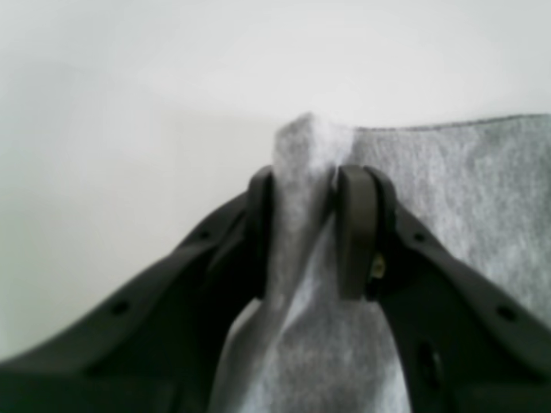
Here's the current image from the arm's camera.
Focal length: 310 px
The surface at (365, 197) — depth? Answer: Maybe 3.4 inches.
Depth of the surface at (216, 139) from the viewer? Answer: Estimated at 6.5 inches.
What's the distance from my viewpoint to the surface at (136, 365)? Answer: 2.4 inches from the camera.
Depth reading at the surface at (497, 53)? Answer: Around 6.5 inches.
So how far away from us is the surface at (509, 36) in this picture? Answer: Somewhere near 6.6 inches.
How far from the camera would you say the surface at (147, 305) is? Answer: The depth is 2.6 inches.
How far into the scene is the surface at (36, 66), counting from the camera? Answer: Estimated at 7.0 inches.
